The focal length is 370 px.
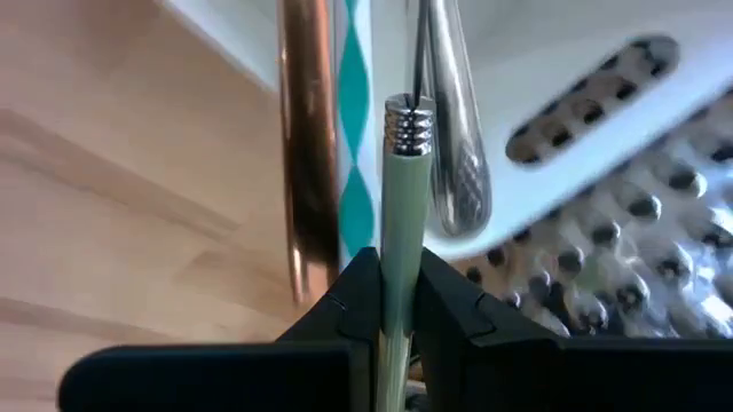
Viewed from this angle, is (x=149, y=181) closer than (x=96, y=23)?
No

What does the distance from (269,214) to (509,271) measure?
4.75 inches

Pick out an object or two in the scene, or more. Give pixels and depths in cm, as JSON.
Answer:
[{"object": "pale green handle", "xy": [399, 218], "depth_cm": 8.4}, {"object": "white tub", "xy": [550, 46], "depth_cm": 13.8}]

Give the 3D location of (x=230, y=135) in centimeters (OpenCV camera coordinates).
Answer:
(-5.8, -3.0, 16.1)

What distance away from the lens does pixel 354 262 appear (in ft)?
0.311

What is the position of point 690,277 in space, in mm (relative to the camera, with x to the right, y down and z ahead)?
(85, 19, 97)

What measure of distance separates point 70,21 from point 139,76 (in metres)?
0.024

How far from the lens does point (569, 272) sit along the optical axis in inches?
4.60

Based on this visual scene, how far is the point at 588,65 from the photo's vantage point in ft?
0.410

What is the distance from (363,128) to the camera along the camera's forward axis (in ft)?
0.330

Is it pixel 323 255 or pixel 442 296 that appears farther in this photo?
pixel 323 255

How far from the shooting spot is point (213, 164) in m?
0.167

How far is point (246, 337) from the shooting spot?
259mm

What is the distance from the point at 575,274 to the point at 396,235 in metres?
0.067

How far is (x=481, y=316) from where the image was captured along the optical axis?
2.65 inches

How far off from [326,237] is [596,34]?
0.378 ft

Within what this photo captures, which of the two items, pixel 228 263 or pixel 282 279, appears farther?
pixel 282 279

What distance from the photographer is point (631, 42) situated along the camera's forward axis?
0.388ft
